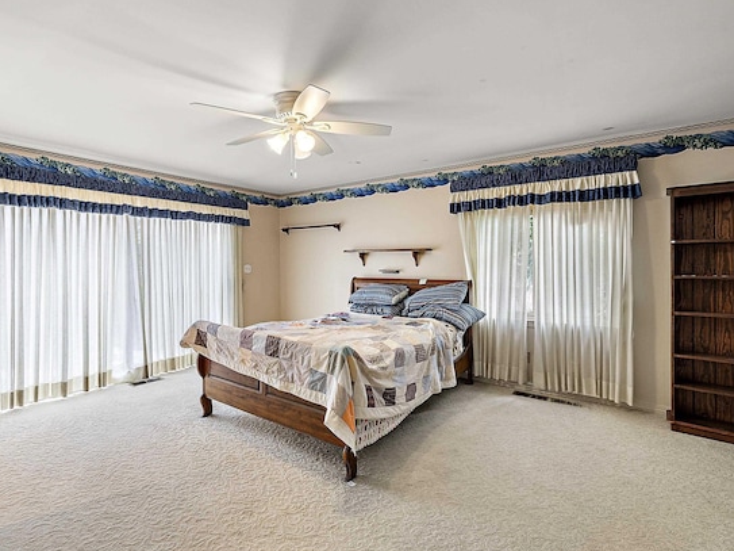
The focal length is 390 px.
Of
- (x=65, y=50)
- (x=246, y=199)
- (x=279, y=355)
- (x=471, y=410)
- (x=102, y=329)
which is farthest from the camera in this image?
(x=246, y=199)

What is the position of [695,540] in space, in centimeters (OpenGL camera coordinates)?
(166, -134, -200)

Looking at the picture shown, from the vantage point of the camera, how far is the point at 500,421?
137 inches

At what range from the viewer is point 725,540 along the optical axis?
2.00 m

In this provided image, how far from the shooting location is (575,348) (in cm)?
397

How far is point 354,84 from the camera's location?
8.26 feet

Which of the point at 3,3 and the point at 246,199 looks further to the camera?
the point at 246,199

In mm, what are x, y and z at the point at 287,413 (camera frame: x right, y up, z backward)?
(-609, -1051, -3012)

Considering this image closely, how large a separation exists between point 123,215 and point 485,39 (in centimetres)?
436

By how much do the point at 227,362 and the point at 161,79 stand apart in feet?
7.23

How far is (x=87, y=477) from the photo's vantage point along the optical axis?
2638 millimetres

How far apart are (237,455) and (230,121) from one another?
102 inches

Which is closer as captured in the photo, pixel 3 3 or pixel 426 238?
pixel 3 3

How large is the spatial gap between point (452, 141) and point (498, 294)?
1.75 meters

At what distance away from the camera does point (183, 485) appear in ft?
8.33

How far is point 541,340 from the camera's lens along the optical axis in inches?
163

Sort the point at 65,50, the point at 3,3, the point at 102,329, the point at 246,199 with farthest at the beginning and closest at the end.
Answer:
the point at 246,199 > the point at 102,329 > the point at 65,50 > the point at 3,3

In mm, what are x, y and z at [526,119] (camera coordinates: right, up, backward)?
(1308, 1275, -3209)

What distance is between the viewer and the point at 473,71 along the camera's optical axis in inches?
93.0

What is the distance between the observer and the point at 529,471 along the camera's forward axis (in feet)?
8.72

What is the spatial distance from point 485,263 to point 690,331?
1.90 meters

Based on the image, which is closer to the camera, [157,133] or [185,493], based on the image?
[185,493]

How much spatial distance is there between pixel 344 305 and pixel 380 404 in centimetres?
316
